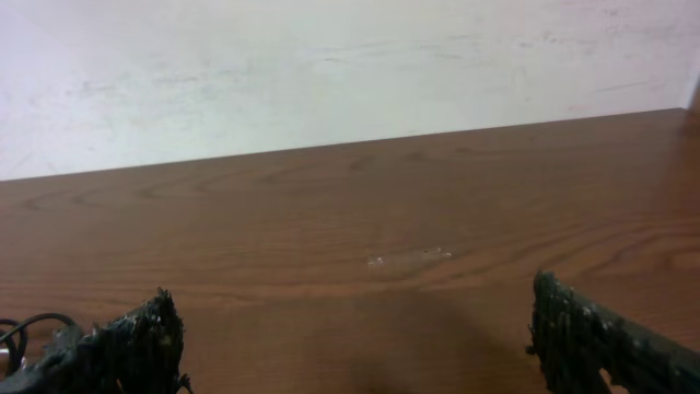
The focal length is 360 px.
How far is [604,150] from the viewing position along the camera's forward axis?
49.3 cm

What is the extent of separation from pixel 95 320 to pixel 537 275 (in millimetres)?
407

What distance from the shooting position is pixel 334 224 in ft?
1.361

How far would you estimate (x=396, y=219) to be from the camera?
41.1 cm

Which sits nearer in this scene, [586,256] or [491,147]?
[586,256]

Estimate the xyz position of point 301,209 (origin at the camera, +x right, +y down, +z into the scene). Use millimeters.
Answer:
(-58, 18, 451)

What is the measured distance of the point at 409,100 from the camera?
0.578 m

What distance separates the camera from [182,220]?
46.3cm

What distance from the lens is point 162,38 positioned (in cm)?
52.5

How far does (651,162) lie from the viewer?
454 mm

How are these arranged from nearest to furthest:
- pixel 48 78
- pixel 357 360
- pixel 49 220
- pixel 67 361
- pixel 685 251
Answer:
pixel 67 361 < pixel 357 360 < pixel 685 251 < pixel 49 220 < pixel 48 78

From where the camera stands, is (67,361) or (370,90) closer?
(67,361)

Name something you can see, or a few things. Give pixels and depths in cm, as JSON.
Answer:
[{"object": "white wall", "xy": [327, 66], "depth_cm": 54.9}]

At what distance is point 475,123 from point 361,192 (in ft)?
0.866

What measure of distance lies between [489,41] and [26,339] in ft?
2.137

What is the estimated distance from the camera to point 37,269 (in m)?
0.406

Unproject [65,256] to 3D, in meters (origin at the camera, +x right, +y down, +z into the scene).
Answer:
(-0.339, 0.074, 0.423)

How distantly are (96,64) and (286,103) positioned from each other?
0.294m
